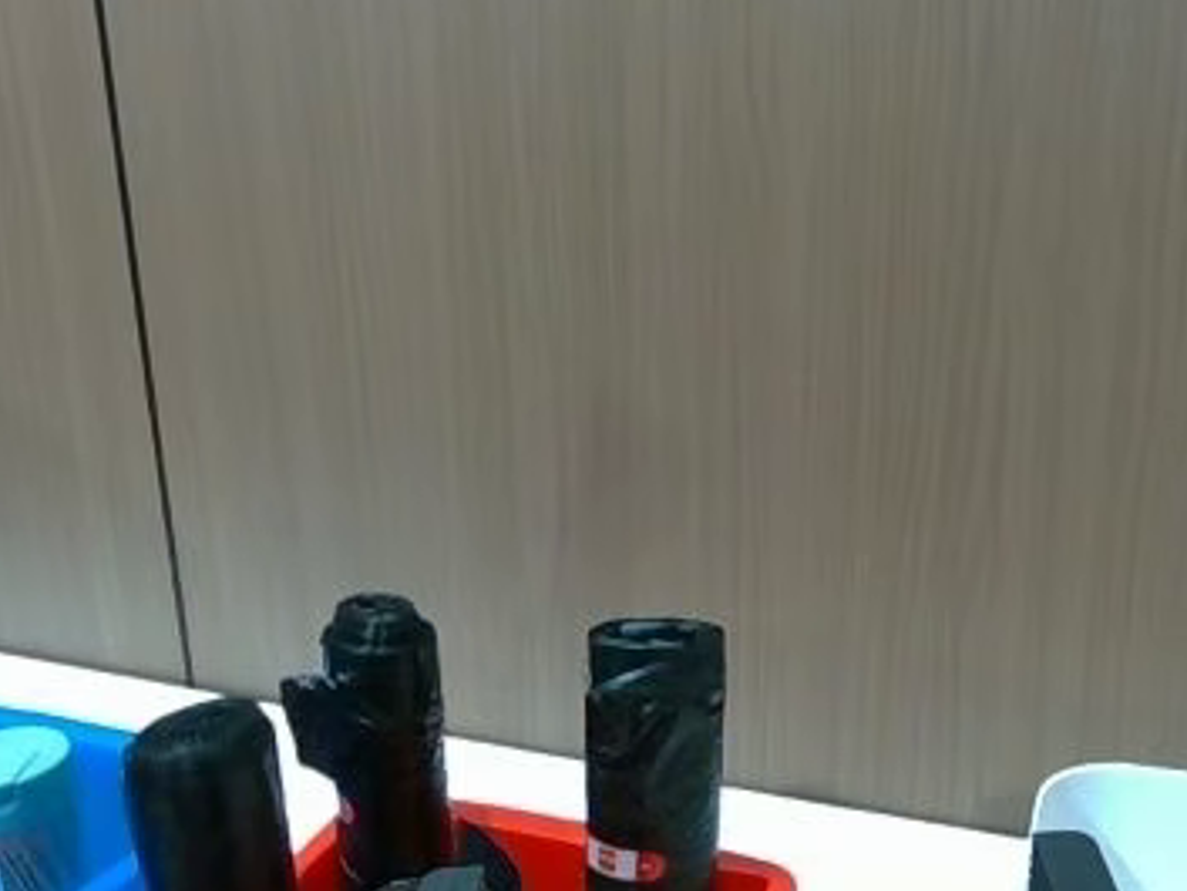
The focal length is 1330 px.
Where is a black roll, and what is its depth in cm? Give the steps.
Position in the image: (657, 677)
Edge pixels: (590, 860), (714, 860)
Apparent size = 714 − 590 = 124 px
Real size ≈ 4.1 cm
Distance from the camera = focal length × real size / apparent size = 1330 × 4.1 / 124 = 44.0 cm
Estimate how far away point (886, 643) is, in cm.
61.1
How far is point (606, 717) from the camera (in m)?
0.418
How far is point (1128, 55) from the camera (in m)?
0.500
